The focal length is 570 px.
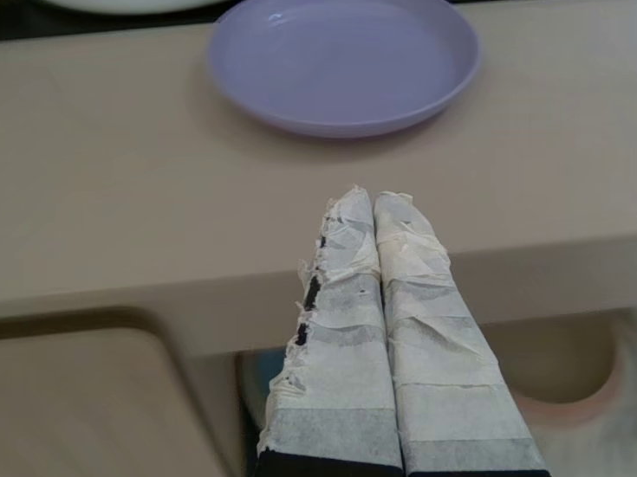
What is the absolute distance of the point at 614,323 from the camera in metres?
0.734

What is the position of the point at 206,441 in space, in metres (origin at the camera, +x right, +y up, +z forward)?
(-0.092, -0.168, 0.464)

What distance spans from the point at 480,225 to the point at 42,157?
11.50 inches

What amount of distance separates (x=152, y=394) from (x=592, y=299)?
1.000 feet

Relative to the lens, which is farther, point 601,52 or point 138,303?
point 601,52

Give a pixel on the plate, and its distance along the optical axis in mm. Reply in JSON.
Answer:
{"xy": [345, 54], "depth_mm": 442}

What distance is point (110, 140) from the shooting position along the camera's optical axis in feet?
1.284

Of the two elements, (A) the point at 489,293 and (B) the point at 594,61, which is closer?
(A) the point at 489,293

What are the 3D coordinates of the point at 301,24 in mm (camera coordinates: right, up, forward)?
(-14, 179, 470)

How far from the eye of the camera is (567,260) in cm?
33.1

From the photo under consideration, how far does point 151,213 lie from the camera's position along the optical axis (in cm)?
34.3

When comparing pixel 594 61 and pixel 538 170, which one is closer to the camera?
pixel 538 170

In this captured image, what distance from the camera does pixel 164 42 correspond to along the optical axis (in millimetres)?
469

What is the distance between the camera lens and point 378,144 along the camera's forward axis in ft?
1.239

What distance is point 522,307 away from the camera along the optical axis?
36.5 centimetres

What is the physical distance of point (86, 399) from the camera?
0.387 m

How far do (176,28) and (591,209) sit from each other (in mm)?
361

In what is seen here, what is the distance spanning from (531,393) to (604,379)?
95 mm
